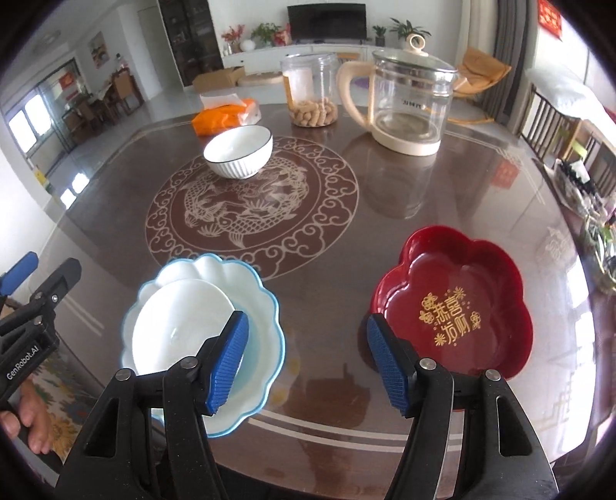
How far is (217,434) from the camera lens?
0.13 metres

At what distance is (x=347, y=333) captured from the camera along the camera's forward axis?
22.3 cm

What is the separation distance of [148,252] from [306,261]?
241 millimetres

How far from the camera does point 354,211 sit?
30.6 cm

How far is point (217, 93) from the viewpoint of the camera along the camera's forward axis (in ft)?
7.12

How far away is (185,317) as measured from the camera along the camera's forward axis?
0.659ft

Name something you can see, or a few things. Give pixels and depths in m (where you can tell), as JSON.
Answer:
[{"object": "white plate", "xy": [181, 319], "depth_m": 0.201}, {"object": "blue-rimmed scalloped plate", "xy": [266, 307], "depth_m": 0.198}, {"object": "ribbed white bowl", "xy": [238, 152]}, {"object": "red dish", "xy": [454, 300], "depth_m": 0.206}]

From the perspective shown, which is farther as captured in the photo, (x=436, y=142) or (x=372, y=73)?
(x=436, y=142)

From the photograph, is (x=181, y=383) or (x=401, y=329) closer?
(x=181, y=383)

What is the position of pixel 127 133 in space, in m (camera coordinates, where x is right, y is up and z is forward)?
(-2.321, 1.587, 2.161)

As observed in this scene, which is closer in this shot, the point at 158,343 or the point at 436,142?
the point at 158,343

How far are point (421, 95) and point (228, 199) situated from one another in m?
0.35

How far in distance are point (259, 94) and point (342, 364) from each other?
248.9cm

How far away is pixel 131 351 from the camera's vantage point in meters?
0.18

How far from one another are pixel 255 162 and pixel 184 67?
353.2 cm

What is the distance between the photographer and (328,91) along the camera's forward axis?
14.98 inches

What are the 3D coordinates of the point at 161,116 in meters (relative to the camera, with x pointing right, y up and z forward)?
(-1.771, 1.703, 2.169)

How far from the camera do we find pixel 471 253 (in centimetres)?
21.0
